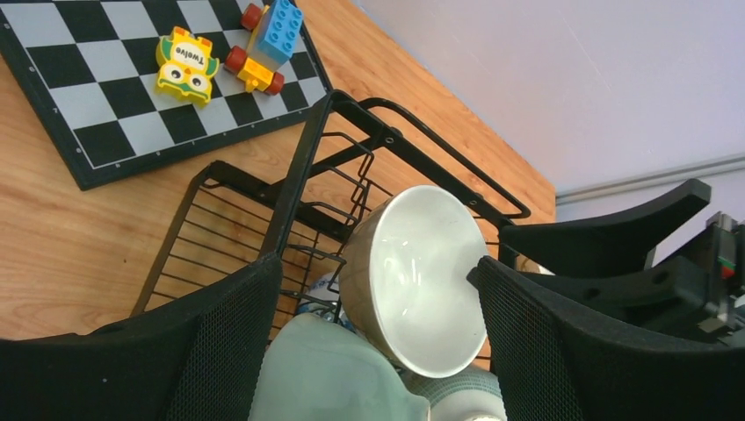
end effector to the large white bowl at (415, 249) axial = 69 mm
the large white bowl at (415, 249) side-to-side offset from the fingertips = right by 24 mm
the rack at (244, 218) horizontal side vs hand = left
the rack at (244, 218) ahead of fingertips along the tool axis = 183 mm
